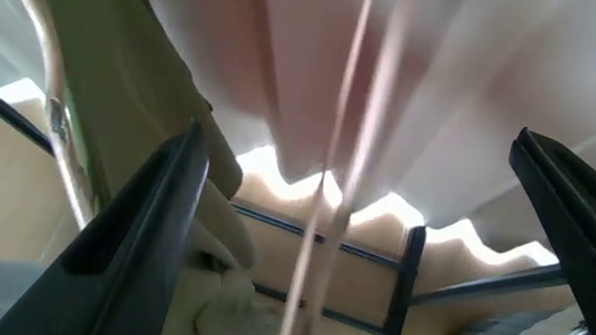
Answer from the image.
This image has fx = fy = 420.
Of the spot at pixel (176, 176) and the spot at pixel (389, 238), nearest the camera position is the spot at pixel (176, 176).
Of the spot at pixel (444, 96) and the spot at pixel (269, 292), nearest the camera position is the spot at pixel (444, 96).
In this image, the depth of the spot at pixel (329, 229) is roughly 100.6 centimeters.
